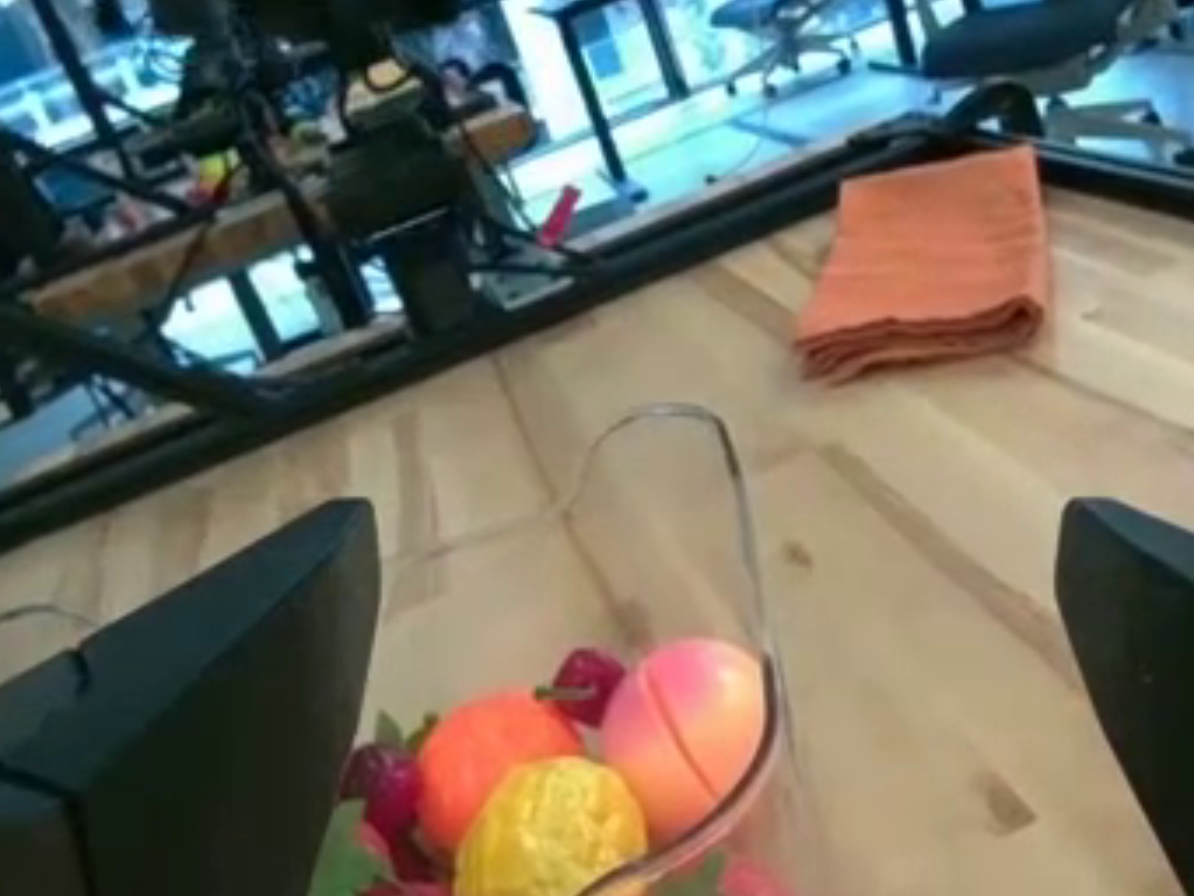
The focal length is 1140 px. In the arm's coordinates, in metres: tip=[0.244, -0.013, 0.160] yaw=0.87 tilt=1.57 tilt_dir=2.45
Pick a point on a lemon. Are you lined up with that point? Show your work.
Lemon: pixel (558, 831)
Where the gripper would land if lowered straight down: below the picture
Gap right in the picture ≈ -0.078 m
Gap up in the picture ≈ 0.117 m
Picture right, in the arm's axes = (cos(yaw), sin(yaw)) = (cos(0.87), sin(0.87)) = (0.645, 0.764)
Picture up, in the arm's axes = (-sin(yaw), cos(yaw)) = (-0.764, 0.645)
Move = gap right × picture right + gap up × picture up = -0.078 × (0.645, 0.764) + 0.117 × (-0.764, 0.645) = (-0.140, 0.016) m
Goal = tip + move = (0.244, -0.013) + (-0.140, 0.016) = (0.104, 0.003) m
Length of the move = √((-0.140)² + 0.016²) = 0.141 m
Lined up (within 0.02 m)? 0.141 ≥ 0.02, so no
